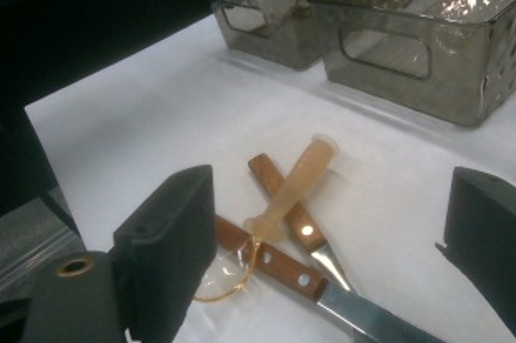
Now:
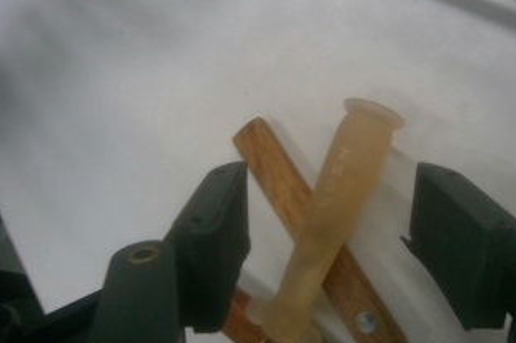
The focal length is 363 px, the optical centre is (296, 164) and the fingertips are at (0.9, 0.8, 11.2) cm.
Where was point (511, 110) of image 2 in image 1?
[393, 157]
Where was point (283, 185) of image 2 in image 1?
[273, 179]
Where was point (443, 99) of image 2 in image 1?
[363, 152]
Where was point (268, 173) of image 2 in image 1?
[266, 175]
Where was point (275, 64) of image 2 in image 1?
[277, 136]
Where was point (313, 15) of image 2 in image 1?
[303, 117]
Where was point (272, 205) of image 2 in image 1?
[265, 189]
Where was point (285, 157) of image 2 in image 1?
[276, 169]
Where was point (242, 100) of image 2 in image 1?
[255, 150]
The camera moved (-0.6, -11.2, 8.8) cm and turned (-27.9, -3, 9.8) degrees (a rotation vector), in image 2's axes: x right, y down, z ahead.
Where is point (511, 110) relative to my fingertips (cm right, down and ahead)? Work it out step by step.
Match in image 1: (393, 157)
Lens distortion: small
Corrected for the turn = (393, 157) rotated by (27.9, 3, -9.8) degrees = (411, -61)
Disparity in y = -61 - 110 = -171 px
Pixels from centre = -61 - 164 = -225 px
Depth = (focal length * move down - pixels from centre * move ahead) / disparity = (363 * (-11.2) - (-225) * 8.8) / (-171) = (-4065.6 - (-1980)) / (-171) = -2085.6 / (-171) = 12.2 cm
Right of the camera = (x - centre x) * depth / focal length = (511 - 296) * 12.2 / 363 = 7.2 cm
Down from the camera = (y - centre y) * depth / focal length = (110 - 164) * 12.2 / 363 = -1.8 cm
From the fingertips = (right, down, depth) - fingertips = (7.2, -1.8, 12.2) - (0.9, 0.8, 11.2) = (6.3, -2.6, 1.0) cm
Is that point where the fingertips would close? no
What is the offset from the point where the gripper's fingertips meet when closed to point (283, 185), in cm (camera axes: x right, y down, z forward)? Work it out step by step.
Match in image 1: (273, 179)
Lens distortion: small
Corrected for the turn = (273, 179) rotated by (27.9, 3, -9.8) degrees = (278, -6)
Disparity in y = -6 - 185 = -191 px
Pixels from centre = -6 - 164 = -170 px
Depth = (focal length * move down - pixels from centre * move ahead) / disparity = (363 * (-11.2) - (-170) * 8.8) / (-191) = (-4065.6 - (-1496)) / (-191) = -2569.6 / (-191) = 13.5 cm
Right of the camera = (x - centre x) * depth / focal length = (283 - 296) * 13.5 / 363 = -0.5 cm
Down from the camera = (y - centre y) * depth / focal length = (185 - 164) * 13.5 / 363 = 0.8 cm
From the fingertips = (right, down, depth) - fingertips = (-0.5, 0.8, 13.5) - (0.9, 0.8, 11.2) = (-1.4, 0.0, 2.3) cm
Is that point where the fingertips would close? no
